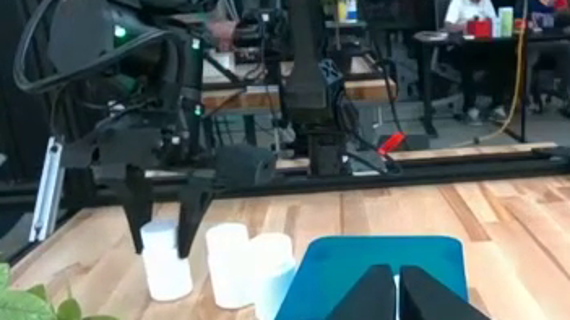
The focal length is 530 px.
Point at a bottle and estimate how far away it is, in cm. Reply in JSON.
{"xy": [169, 278], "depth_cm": 50.0}
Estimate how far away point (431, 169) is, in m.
0.800
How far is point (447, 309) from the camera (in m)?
0.082
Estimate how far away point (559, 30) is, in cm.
403.8
